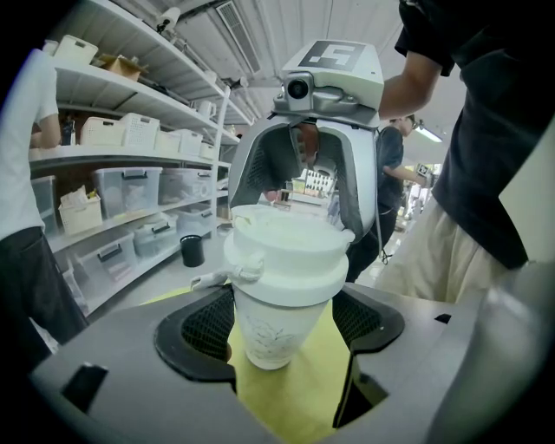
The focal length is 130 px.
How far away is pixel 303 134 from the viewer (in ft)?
0.431

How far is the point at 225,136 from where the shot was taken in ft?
5.098

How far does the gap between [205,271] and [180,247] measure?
330mm

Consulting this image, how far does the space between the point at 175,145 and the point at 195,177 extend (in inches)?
13.71

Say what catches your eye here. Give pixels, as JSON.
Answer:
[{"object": "white bottle", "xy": [270, 325]}]

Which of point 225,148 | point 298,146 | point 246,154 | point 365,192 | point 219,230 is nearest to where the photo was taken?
point 365,192

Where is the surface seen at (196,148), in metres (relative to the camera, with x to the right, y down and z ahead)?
(-0.827, -0.704, 1.048)

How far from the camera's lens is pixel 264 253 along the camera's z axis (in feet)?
0.181

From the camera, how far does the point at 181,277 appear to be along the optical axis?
36.61 inches

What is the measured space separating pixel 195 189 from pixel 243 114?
1.508 m

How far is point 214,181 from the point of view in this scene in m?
1.462

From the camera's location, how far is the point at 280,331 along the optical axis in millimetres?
68

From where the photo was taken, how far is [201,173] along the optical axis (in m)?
1.157

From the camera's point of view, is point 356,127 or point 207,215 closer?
point 356,127

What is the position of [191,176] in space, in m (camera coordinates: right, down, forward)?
(-0.845, -0.418, 1.050)

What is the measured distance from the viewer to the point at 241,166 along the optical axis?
11.0 cm

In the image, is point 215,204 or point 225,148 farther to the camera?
point 225,148

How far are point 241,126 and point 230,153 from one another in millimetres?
611
